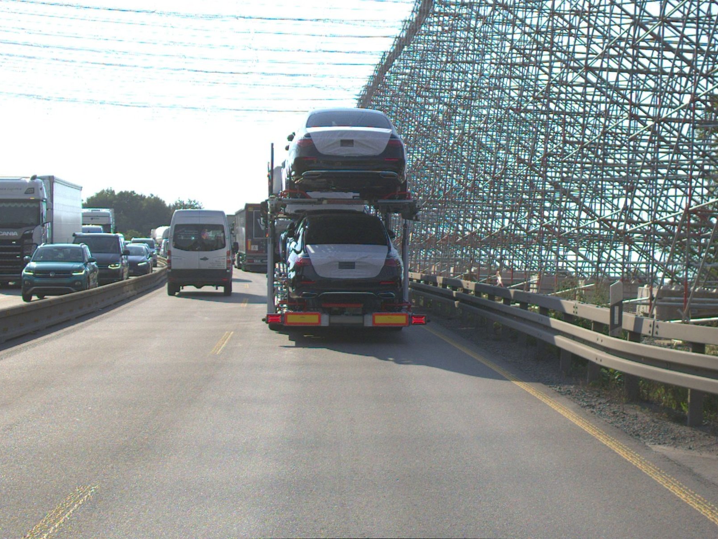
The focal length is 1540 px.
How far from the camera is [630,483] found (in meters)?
10.2

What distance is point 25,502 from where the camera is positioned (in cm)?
919

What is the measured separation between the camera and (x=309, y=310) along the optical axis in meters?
24.8

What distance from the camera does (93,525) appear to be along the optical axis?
8.38 m

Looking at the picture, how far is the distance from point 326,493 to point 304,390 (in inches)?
265

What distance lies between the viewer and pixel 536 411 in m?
14.7

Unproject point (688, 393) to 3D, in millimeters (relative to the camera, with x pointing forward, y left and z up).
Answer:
(14862, -3184, -1188)

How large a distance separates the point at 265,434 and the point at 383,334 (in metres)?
14.5

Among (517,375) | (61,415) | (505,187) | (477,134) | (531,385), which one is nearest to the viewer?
(61,415)

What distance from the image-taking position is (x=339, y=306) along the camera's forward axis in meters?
25.4

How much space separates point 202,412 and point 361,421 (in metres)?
1.53

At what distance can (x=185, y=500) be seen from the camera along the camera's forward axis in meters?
9.42

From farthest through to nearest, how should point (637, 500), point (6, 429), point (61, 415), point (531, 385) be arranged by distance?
point (531, 385)
point (61, 415)
point (6, 429)
point (637, 500)

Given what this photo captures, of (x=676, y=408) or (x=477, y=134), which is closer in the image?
(x=676, y=408)

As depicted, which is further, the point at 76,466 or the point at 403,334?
the point at 403,334

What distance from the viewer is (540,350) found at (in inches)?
912

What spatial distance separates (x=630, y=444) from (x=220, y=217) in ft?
113

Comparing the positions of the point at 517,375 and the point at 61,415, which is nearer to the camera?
the point at 61,415

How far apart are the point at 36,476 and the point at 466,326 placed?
65.9ft

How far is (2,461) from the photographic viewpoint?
10.8 meters

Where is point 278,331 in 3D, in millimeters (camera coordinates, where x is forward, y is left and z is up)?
(27364, 1430, -1090)

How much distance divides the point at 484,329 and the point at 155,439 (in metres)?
16.9

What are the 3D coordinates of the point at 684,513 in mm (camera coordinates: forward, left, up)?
(9045, -1916, -1422)
